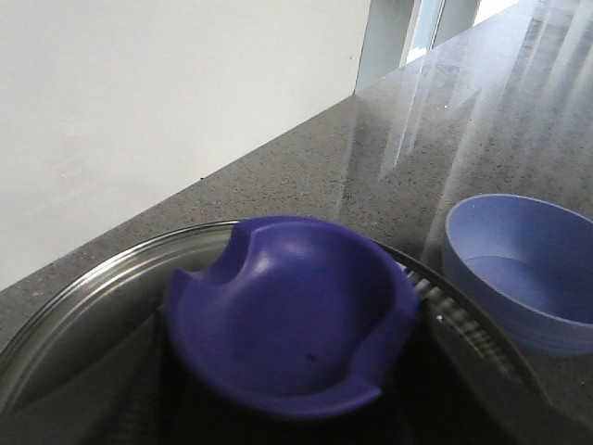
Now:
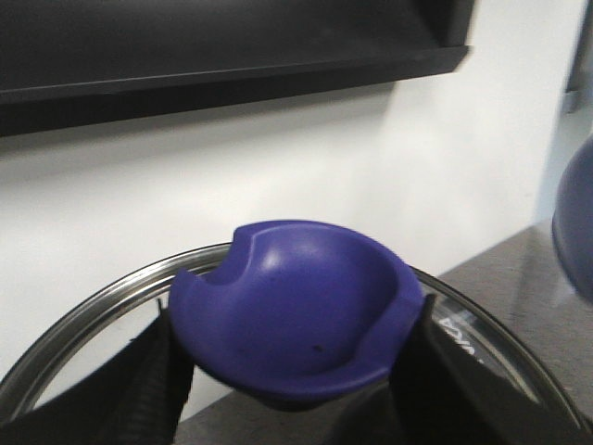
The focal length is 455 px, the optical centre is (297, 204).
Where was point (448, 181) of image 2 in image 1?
[261, 24]
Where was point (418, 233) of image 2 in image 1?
[227, 91]
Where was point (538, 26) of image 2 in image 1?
out of view
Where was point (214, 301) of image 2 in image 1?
moved
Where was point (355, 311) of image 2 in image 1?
moved
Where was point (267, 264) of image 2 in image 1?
moved
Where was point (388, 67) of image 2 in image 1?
out of view
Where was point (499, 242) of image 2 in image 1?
[323, 110]
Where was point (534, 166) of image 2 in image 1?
[357, 21]
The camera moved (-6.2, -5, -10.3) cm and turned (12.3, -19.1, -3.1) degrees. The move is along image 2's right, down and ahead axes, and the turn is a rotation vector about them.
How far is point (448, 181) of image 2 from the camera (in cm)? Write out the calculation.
In image 1: (261, 24)
Lens distortion: small
Corrected for the turn = (261, 24) rotated by (-12.3, 19.1, 3.1) degrees = (420, 129)
Parallax in y = 129 - 181 = -52 px
Pixels from centre = 129 - 204 = -75 px
Depth = (focal length × move down - pixels from centre × move ahead) / parallax = (455 × (-5) - (-75) × (-10.3)) / (-52) = (-2275 - 772.5) / (-52) = -3047.5 / (-52) = 58.6 cm
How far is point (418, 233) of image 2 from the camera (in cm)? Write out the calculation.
In image 1: (227, 91)
Lens distortion: small
Corrected for the turn = (227, 91) rotated by (-12.3, 19.1, 3.1) degrees = (384, 192)
Parallax in y = 192 - 233 = -41 px
Pixels from centre = 192 - 204 = -12 px
Depth = (focal length × move down - pixels from centre × move ahead) / parallax = (455 × (-5) - (-12) × (-10.3)) / (-41) = (-2275 - 123.6) / (-41) = -2398.6 / (-41) = 58.5 cm
